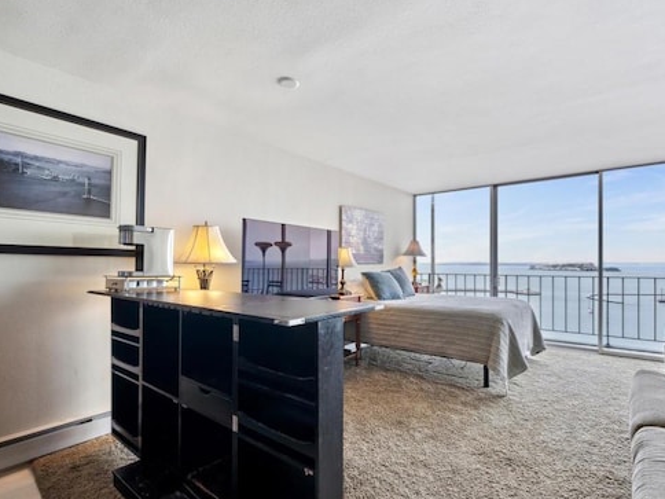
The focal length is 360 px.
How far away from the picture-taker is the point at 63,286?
2429mm

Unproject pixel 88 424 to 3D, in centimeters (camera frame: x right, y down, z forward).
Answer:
(-153, 112, 244)

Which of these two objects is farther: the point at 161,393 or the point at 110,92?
the point at 110,92

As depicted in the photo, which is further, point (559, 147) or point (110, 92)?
point (559, 147)

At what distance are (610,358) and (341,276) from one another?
10.8ft

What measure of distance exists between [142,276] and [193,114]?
4.70 ft

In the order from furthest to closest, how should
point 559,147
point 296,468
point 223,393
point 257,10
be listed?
1. point 559,147
2. point 257,10
3. point 223,393
4. point 296,468

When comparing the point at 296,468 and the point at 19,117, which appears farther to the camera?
the point at 19,117

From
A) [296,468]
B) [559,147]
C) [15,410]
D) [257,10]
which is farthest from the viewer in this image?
[559,147]

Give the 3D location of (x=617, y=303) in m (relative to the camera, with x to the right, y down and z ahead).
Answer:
(4.31, 0.81, 5.01)

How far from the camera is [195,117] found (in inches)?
121

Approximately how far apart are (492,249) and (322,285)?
2.68 meters

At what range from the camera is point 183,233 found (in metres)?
2.99

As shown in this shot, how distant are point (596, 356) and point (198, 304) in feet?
14.8

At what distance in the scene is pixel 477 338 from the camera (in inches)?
119

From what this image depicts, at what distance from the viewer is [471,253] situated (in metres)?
5.52

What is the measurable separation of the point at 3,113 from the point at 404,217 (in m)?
4.69

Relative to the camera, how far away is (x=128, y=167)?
2706 mm

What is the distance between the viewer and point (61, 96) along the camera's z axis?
247cm

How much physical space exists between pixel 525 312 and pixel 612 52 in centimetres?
238

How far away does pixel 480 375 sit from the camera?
11.2 ft

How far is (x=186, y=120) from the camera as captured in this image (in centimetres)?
305

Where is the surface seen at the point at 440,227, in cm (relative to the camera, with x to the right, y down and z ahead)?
(181, -35, 584)
